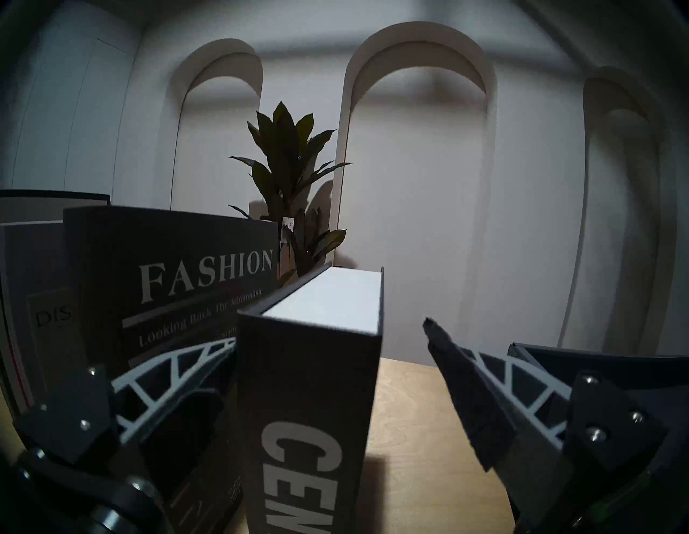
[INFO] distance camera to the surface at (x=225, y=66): 162.8 centimeters
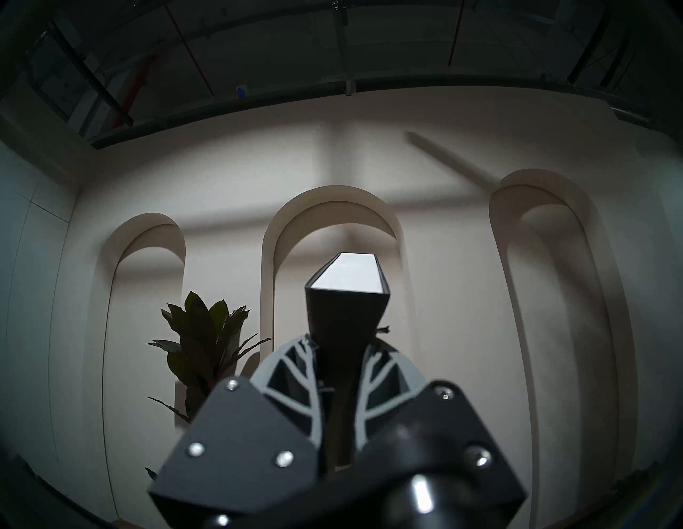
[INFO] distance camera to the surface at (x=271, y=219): 151.9 centimeters
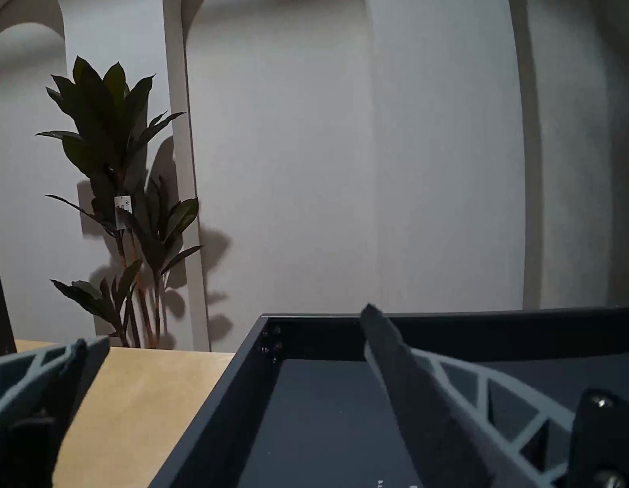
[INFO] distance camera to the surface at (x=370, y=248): 165.6 centimeters
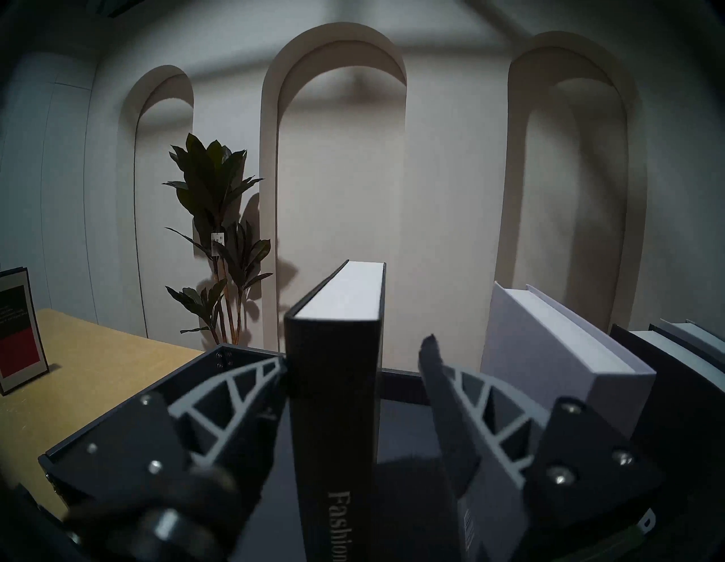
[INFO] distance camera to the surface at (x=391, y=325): 151.4 centimeters
